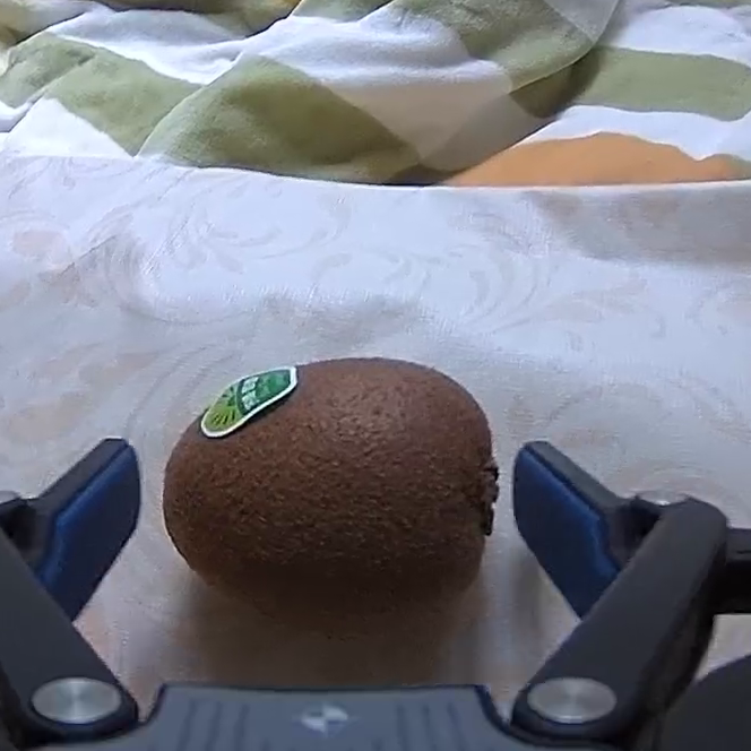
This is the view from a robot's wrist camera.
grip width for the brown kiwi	5.4 centimetres
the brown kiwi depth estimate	12.0 centimetres
